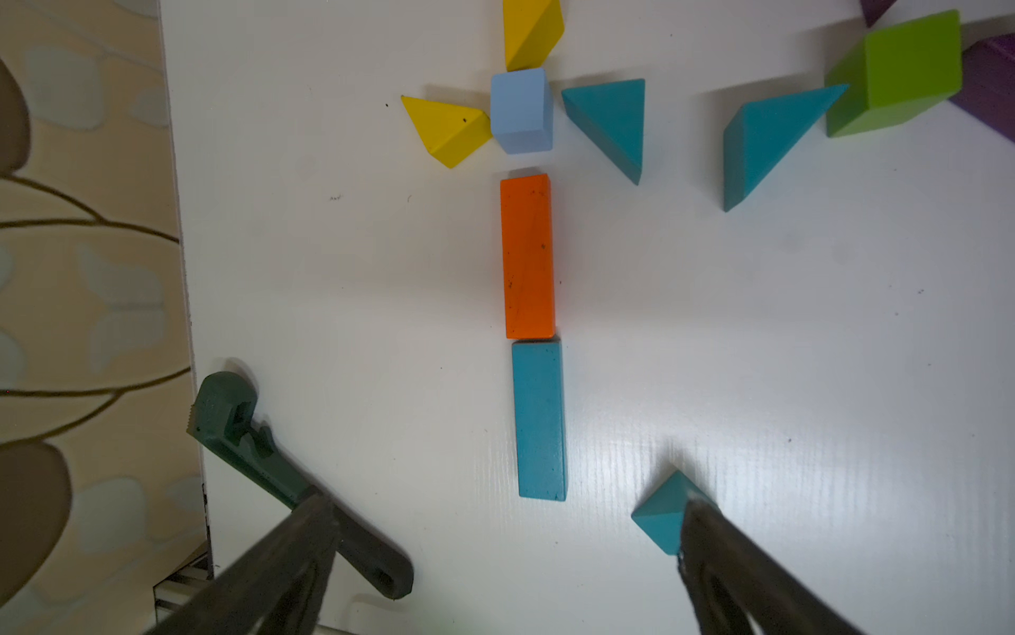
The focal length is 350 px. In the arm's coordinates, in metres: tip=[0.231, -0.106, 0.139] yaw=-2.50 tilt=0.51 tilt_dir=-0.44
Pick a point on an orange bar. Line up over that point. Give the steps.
Orange bar: pixel (526, 232)
Going straight down, the gripper lands at: (557, 402)
Gap right in the image ~ -0.017 m
Gap up in the image ~ 0.093 m
Image right, in the arm's axes = (cos(yaw), sin(yaw)) = (cos(-2.50), sin(-2.50)) = (-0.801, -0.598)
Image up, in the arm's axes = (-sin(yaw), cos(yaw)) = (0.598, -0.801)
Move = gap right * image right + gap up * image up = -0.017 * (-0.801, -0.598) + 0.093 * (0.598, -0.801) = (0.069, -0.064) m
New position = tip + move = (0.231, -0.106) + (0.069, -0.064) = (0.300, -0.170) m
Length of the move = sqrt(0.069**2 + (-0.064)**2) = 0.094 m
Lined up to begin with (within 0.02 m)? 0.094 >= 0.02, so no
